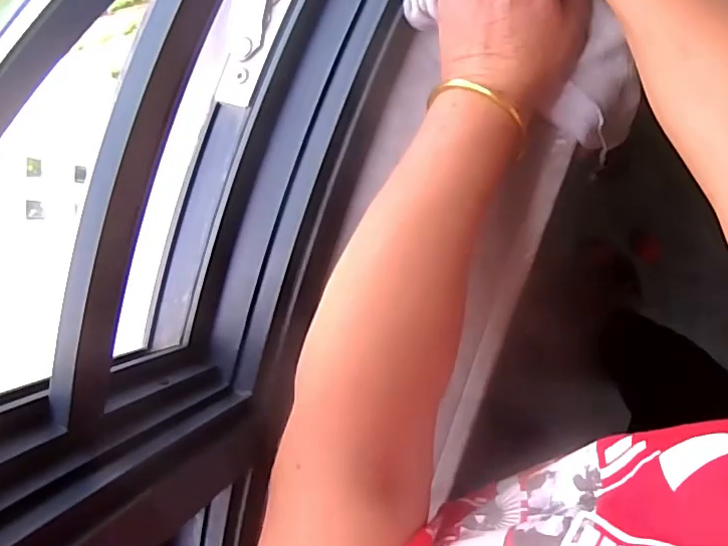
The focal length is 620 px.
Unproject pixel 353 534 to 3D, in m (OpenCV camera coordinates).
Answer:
(-0.008, 0.106, 0.240)

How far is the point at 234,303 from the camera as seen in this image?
40.0 centimetres

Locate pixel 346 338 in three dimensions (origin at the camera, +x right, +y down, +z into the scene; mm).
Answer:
(-9, 30, 289)

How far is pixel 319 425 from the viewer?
0.271 m

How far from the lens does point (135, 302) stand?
1.420ft

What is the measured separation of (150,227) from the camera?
43.0cm

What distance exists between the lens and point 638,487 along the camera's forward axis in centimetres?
23.7

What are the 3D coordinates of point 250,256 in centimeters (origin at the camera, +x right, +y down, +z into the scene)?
(-7.4, -1.1, 39.7)

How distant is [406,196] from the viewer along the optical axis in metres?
0.320

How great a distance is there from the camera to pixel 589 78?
0.364 meters

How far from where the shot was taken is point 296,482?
0.858 feet

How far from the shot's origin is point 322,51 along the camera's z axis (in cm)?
38.1

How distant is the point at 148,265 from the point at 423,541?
0.907 ft
